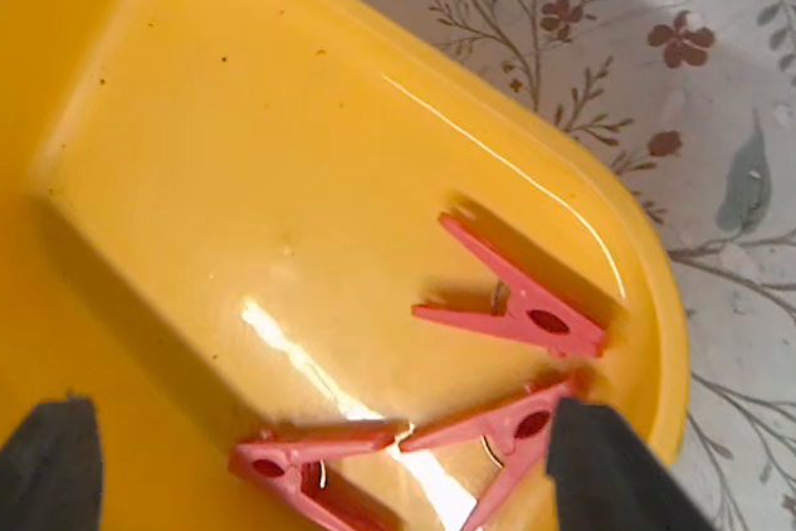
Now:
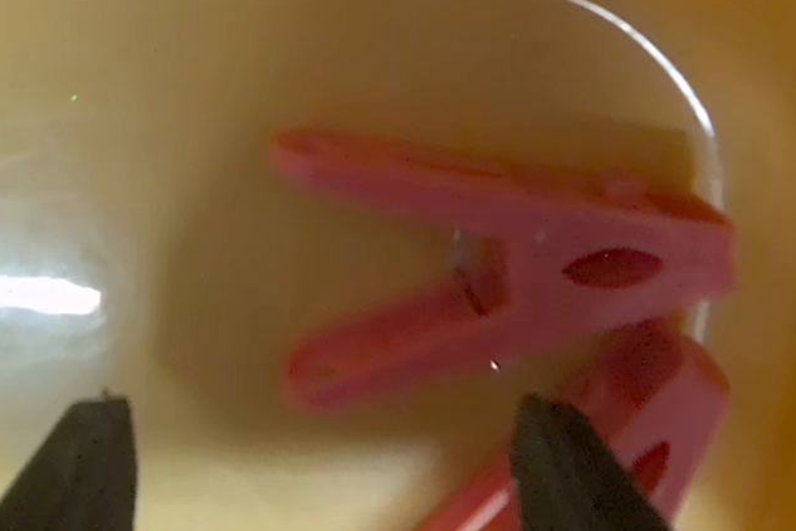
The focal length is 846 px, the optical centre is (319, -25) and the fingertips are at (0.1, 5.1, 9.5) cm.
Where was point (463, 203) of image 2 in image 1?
[501, 268]
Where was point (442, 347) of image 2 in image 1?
[473, 323]
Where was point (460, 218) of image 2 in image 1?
[498, 273]
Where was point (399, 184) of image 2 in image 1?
[479, 249]
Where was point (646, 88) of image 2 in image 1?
[582, 253]
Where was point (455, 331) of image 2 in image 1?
[481, 318]
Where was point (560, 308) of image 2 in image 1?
[521, 327]
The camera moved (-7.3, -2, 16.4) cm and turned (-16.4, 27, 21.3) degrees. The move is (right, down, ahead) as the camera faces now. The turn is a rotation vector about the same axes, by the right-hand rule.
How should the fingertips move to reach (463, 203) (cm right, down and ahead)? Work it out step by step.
Same point in image 1: (501, 268)
Lens distortion: small
Corrected for the turn = (501, 268) rotated by (16.4, -27, -21.3) degrees = (148, 7)
Disparity in x = 148 - 463 = -315 px
Pixels from centre = 148 - 319 = -171 px
Depth = (focal length · move right - pixels from centre · move ahead) / disparity = (846 · (-7.3) - (-171) · 16.4) / (-315) = (-6175.8 - (-2804.4)) / (-315) = -3371.4 / (-315) = 10.7 cm
Right of the camera ≈ 1.8 cm
Down from the camera ≈ 2.7 cm
Offset = (right, down, depth) - fingertips = (1.8, 2.7, 10.7) - (0.1, 5.1, 9.5) = (1.7, -2.4, 1.2) cm
Between the fingers? no
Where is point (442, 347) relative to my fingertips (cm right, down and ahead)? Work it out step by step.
Same point in image 1: (473, 323)
Lens distortion: small
Corrected for the turn = (473, 323) rotated by (16.4, -27, -21.3) degrees = (142, 64)
Disparity in x = 142 - 442 = -300 px
Pixels from centre = 142 - 319 = -177 px
Depth = (focal length · move right - pixels from centre · move ahead) / disparity = (846 · (-7.3) - (-177) · 16.4) / (-300) = (-6175.8 - (-2902.8)) / (-300) = -3273 / (-300) = 10.9 cm
Right of the camera ≈ 1.6 cm
Down from the camera ≈ 4.5 cm
Offset = (right, down, depth) - fingertips = (1.6, 4.5, 10.9) - (0.1, 5.1, 9.5) = (1.5, -0.6, 1.4) cm
Between the fingers? no
